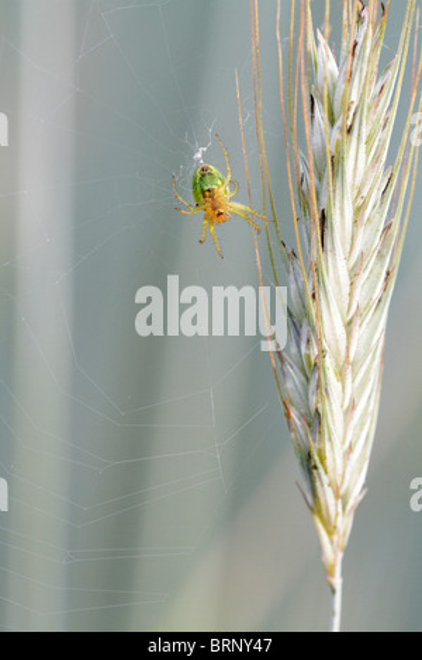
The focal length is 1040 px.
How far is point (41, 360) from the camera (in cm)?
8.8
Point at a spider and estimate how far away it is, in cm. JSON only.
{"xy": [215, 198], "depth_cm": 10.2}
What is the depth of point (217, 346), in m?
0.096
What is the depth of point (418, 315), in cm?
9.3
